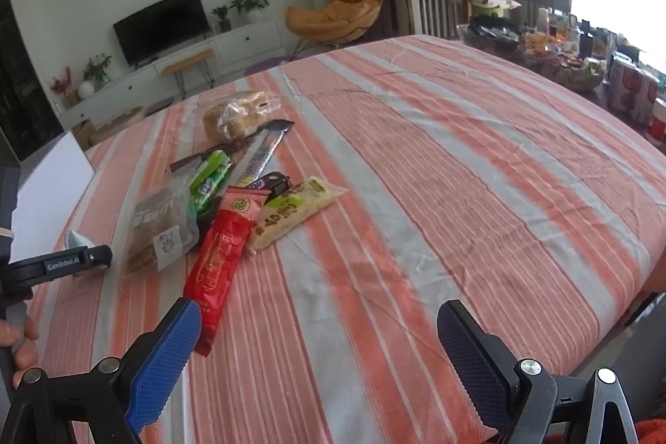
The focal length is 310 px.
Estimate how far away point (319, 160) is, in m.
0.33
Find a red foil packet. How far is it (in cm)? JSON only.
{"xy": [210, 277], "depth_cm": 21.1}
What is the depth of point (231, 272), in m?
0.22
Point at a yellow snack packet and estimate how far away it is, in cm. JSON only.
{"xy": [285, 212], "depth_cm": 25.8}
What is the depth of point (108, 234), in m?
0.32
